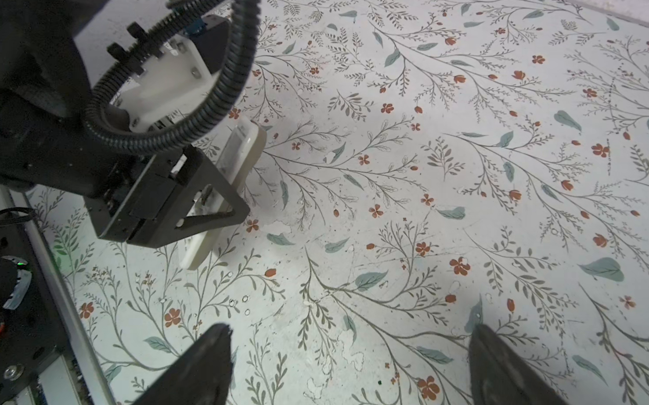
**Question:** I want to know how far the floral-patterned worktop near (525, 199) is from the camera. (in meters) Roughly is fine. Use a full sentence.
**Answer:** The camera is separated from the floral-patterned worktop near (525, 199) by 0.28 m.

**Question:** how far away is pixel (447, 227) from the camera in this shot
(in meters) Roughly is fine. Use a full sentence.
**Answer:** The z-distance from the camera to pixel (447, 227) is 0.29 m.

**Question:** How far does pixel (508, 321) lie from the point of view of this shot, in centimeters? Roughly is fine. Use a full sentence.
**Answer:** Seen from the camera, pixel (508, 321) lies at a depth of 24 cm.

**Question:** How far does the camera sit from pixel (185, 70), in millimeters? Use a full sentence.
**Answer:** In this image, the depth of pixel (185, 70) is roughly 198 mm.

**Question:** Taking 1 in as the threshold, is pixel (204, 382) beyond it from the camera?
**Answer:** yes

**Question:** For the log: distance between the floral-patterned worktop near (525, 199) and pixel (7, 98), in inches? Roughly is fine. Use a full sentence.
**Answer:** The vector from the floral-patterned worktop near (525, 199) to pixel (7, 98) has a length of 15 in.

